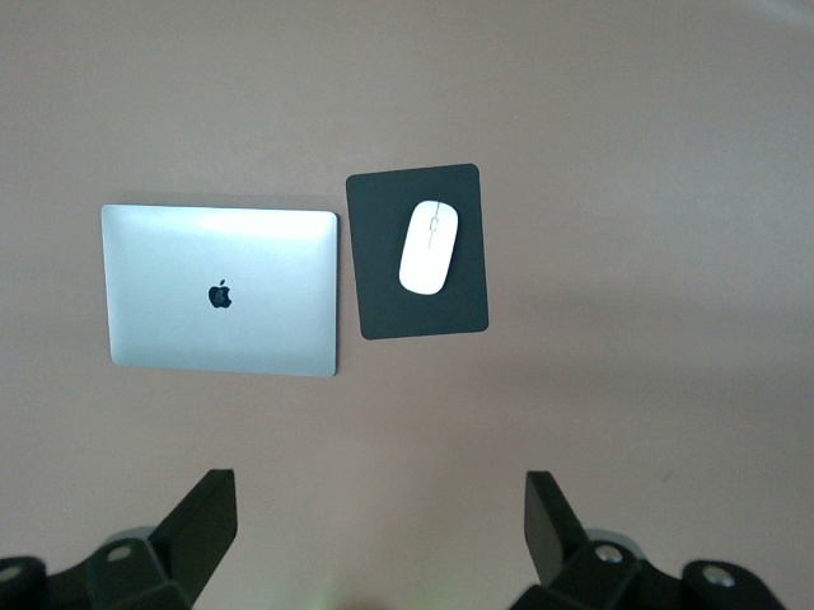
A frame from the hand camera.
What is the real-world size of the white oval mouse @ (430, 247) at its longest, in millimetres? 112 millimetres.
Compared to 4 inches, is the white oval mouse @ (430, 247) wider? No.
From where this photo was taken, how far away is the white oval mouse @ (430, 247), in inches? 23.4 inches.
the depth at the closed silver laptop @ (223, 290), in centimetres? 63.1 centimetres.
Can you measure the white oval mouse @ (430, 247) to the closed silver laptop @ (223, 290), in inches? 10.7 inches.
